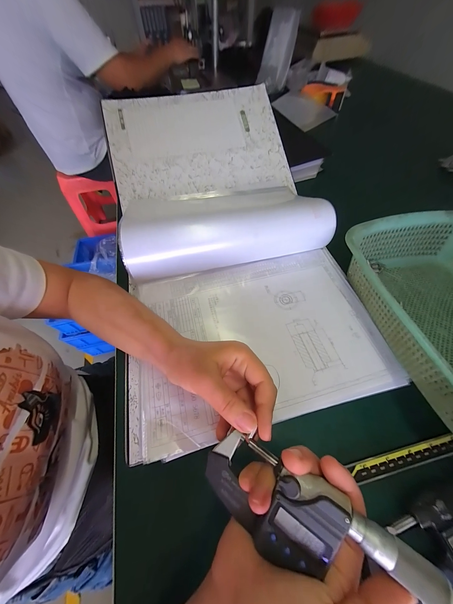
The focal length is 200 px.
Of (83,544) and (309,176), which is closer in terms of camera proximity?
(83,544)

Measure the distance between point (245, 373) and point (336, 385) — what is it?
124mm

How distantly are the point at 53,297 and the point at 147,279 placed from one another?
0.112 metres

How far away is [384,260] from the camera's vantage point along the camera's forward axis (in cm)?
33.6

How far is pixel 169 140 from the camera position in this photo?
39.9 centimetres

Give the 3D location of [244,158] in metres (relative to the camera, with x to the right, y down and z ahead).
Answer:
(0.036, -0.291, 0.415)

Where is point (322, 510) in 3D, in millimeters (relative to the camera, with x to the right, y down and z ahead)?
(59, 127, 125)

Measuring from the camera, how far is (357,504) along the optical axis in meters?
0.132

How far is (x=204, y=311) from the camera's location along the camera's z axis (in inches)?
11.19

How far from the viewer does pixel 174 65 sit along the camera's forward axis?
2.380ft

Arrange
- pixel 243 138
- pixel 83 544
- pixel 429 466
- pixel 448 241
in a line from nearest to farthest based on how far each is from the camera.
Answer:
1. pixel 429 466
2. pixel 83 544
3. pixel 448 241
4. pixel 243 138

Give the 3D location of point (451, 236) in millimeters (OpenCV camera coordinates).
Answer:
(338, -99, 307)

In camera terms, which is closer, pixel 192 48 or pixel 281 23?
pixel 281 23

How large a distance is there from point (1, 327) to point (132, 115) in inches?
16.99

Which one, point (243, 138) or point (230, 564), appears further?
point (243, 138)

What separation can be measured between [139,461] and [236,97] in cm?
62.5

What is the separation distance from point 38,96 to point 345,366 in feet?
3.760

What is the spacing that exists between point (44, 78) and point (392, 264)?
1.073 metres

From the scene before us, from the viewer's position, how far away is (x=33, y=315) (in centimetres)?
25.0

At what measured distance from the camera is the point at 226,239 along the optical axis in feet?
0.963

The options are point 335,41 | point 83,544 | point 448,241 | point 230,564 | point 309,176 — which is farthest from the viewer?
point 335,41

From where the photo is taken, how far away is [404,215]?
0.294 m

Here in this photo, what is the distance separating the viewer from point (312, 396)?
0.744 feet
